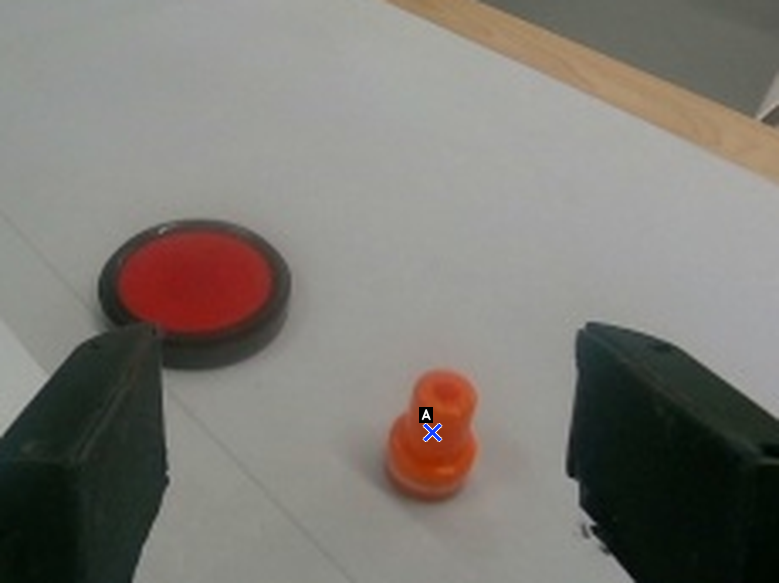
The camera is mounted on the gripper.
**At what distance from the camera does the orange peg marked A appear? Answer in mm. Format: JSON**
{"answer_mm": 205}

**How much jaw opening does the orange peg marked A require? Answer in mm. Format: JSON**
{"answer_mm": 25}

